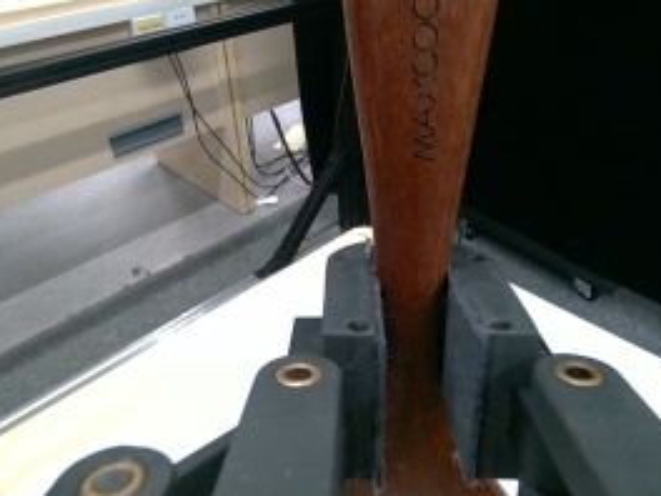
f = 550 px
farther item, the spot at [644, 96] vs the spot at [244, 234] - the spot at [244, 234]
the reddish-brown handle depth from viewpoint - 0.08 metres
